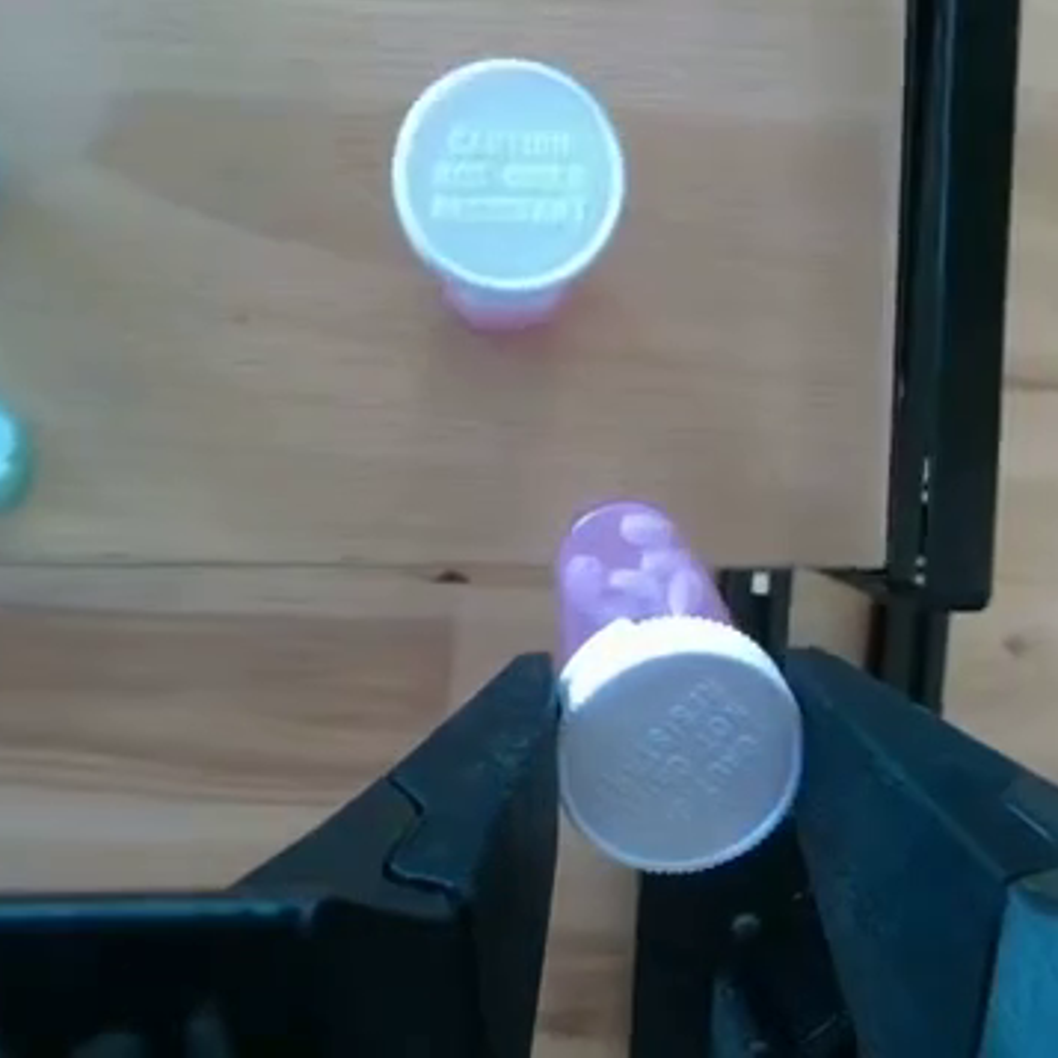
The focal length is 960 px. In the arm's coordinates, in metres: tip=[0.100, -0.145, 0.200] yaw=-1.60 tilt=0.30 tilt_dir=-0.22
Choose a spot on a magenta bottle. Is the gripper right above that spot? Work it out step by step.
Magenta bottle: pixel (659, 694)
Where the gripper would land: (684, 689)
Gap right in the image ≈ -0.005 m
Gap up in the image ≈ 0.003 m
Image right, in the arm's axes = (cos(yaw), sin(yaw)) = (cos(-1.60), sin(-1.60)) = (-0.029, -1.000)
Image up, in the arm's axes = (-sin(yaw), cos(yaw)) = (1.000, -0.029)
Move = gap right · image right + gap up · image up = -0.005 · (-0.029, -1.000) + 0.003 · (1.000, -0.029) = (0.003, 0.005) m
New position = tip + move = (0.100, -0.145) + (0.003, 0.005) = (0.103, -0.140) m
Distance to move = √(0.003² + 0.005²) = 0.006 m
Lined up (within 0.02 m)? 0.006 < 0.02, so yes
